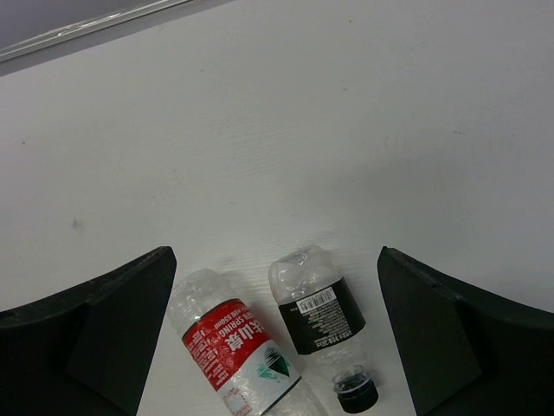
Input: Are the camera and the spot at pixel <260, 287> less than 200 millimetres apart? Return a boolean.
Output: False
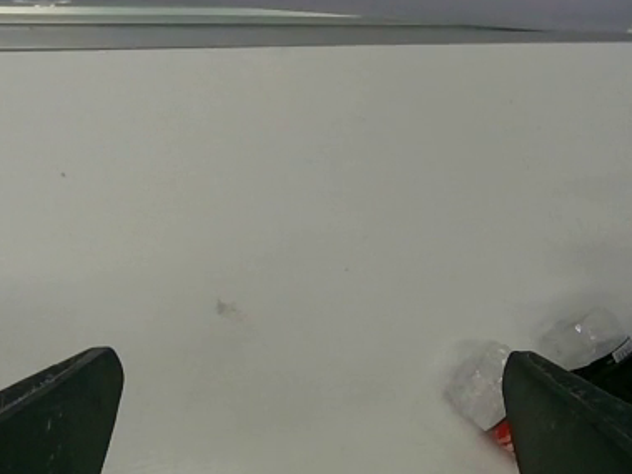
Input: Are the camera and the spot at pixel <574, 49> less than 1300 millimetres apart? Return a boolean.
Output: True
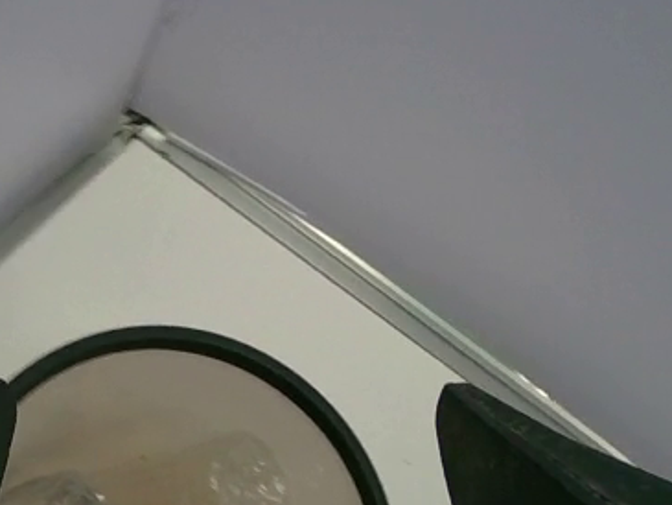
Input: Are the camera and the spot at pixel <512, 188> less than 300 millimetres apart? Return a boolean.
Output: False
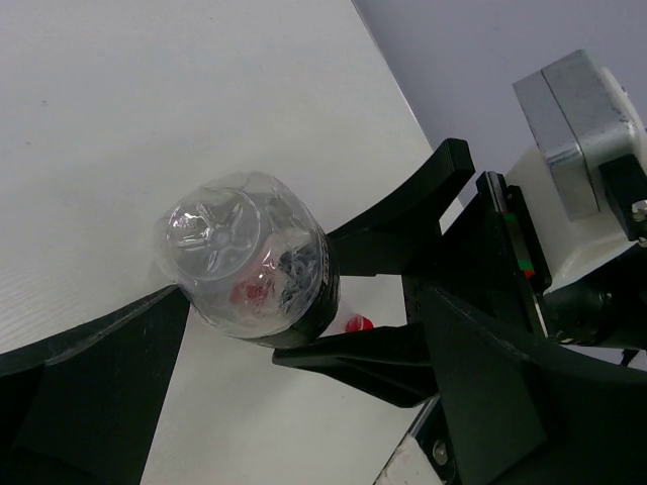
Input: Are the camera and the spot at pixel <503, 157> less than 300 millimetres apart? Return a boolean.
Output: False
